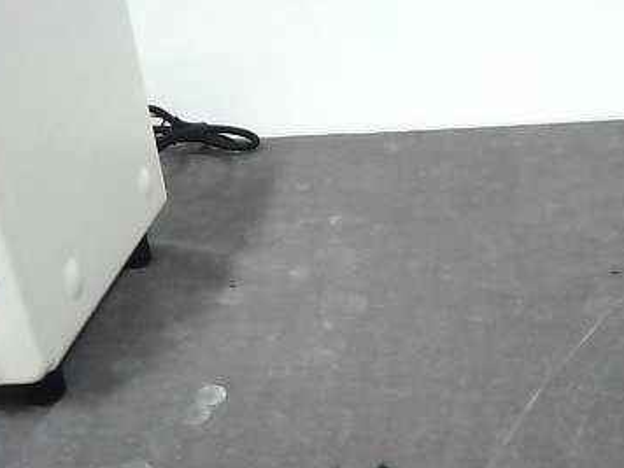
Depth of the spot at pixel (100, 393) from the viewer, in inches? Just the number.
15.1
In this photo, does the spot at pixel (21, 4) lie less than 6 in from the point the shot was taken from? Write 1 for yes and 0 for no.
0
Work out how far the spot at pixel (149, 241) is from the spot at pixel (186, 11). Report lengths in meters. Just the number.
0.237
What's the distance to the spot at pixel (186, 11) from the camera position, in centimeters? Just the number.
68.8
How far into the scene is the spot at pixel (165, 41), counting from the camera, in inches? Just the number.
27.6
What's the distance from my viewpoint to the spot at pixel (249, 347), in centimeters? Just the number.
40.9
